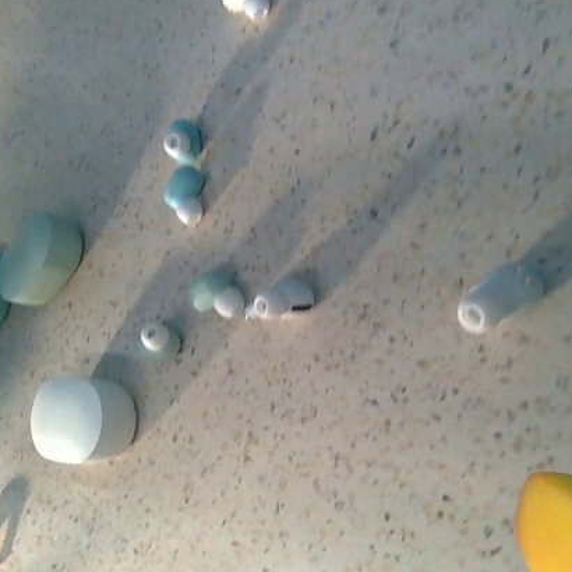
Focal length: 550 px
Cropping away the half of the image without the lone white earbud located at column 500, row 296, which half would be kept, right or left? Answer: right
Cropping steadily from the left border, which object starts losing pixels first: the lone white earbud located at column 500, row 296 or the scattered earbuds located at column 283, row 299? Answer: the scattered earbuds
In a horizontally flipped print of this photo, which half, left or right, should you tell a friend to check for the green case located at column 41, row 256? Answer: right
